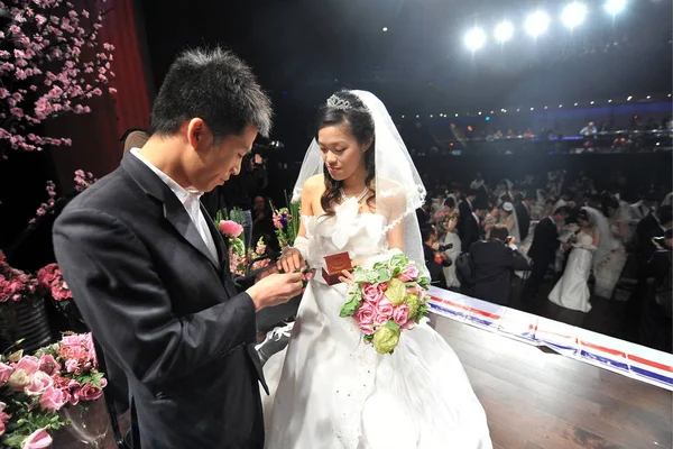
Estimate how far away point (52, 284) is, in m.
2.46
